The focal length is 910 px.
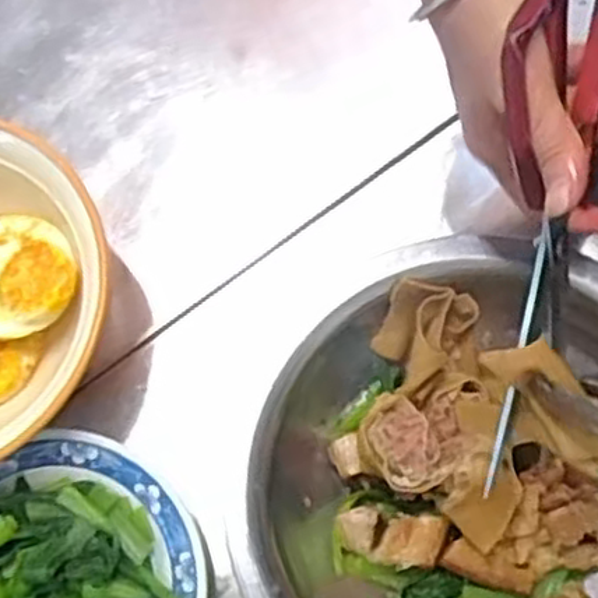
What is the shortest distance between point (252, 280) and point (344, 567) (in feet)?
0.766

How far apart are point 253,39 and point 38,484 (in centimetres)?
32.3

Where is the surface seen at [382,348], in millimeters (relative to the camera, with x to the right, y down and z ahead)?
(49, 29, 523)

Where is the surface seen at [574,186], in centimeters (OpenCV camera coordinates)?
(11.7, -4.7, 38.0)

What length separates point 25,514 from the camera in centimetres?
50.3

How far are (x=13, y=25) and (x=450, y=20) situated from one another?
371 millimetres

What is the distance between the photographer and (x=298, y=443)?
542mm

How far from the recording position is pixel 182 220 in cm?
64.1

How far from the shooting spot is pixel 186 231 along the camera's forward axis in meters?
0.643

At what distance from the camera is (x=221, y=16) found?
0.633 m

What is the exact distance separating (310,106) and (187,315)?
0.557 feet

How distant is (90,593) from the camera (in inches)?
19.23

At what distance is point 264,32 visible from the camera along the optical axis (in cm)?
62.7

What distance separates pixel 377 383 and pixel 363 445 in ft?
0.182

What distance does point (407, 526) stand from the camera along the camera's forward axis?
496 mm

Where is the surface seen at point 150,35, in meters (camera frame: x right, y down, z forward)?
(-0.100, -0.180, 0.634)

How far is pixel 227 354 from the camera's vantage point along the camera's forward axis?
0.660m
